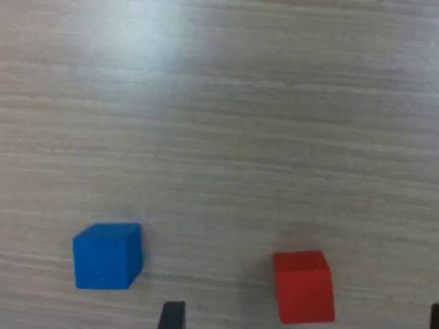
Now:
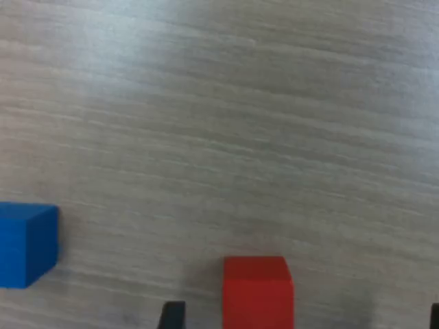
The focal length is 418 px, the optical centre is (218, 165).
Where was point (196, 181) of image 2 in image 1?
[246, 196]
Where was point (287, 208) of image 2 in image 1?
[320, 211]
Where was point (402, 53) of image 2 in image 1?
[404, 82]
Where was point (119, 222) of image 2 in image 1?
[188, 232]
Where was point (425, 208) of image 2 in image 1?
[433, 203]
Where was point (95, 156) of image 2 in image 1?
[166, 183]
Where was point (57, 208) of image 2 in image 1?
[140, 225]
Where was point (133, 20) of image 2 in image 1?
[187, 75]
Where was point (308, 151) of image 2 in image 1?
[334, 166]
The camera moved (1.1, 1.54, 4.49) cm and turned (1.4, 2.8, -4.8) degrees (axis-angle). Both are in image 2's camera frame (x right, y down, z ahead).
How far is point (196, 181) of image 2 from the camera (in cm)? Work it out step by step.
Match in image 1: (246, 196)
Lens distortion: small
Corrected for the turn = (246, 196) rotated by (-1.4, -2.8, 4.8) degrees = (222, 208)
Parallax in y = 208 - 181 = 27 px
Pixels from centre = 208 - 165 = 43 px
Depth = (focal length × move down - pixels from centre × move ahead) / parallax = (418 × 1.54 - 43 × 4.49) / 27 = (643.72 - 193.07) / 27 = 450.65 / 27 = 16.7 cm
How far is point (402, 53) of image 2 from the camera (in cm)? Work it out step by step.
Match in image 1: (404, 82)
Lens distortion: small
Corrected for the turn = (404, 82) rotated by (-1.4, -2.8, 4.8) degrees = (385, 109)
Parallax in y = 109 - 53 = 56 px
Pixels from centre = 109 - 165 = -56 px
Depth = (focal length × move down - pixels from centre × move ahead) / parallax = (418 × 1.54 - (-56) × 4.49) / 56 = (643.72 - (-251.44)) / 56 = 895.16 / 56 = 16.0 cm
